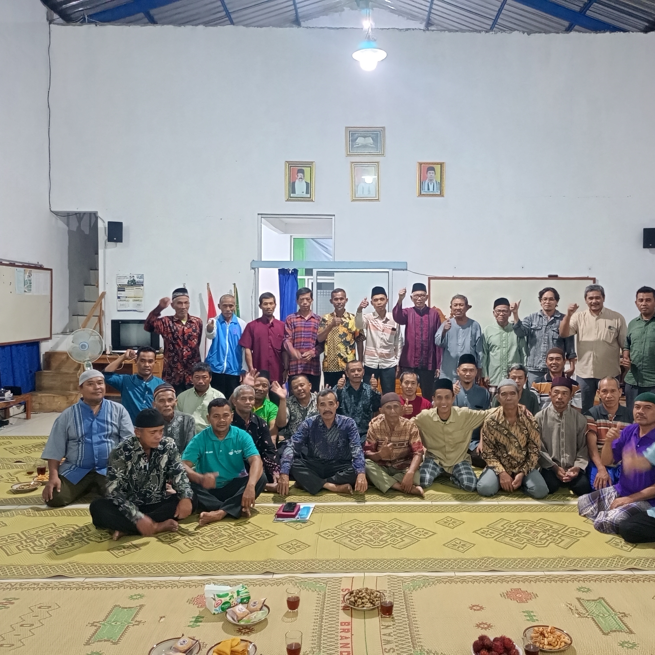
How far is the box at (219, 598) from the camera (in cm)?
310.8
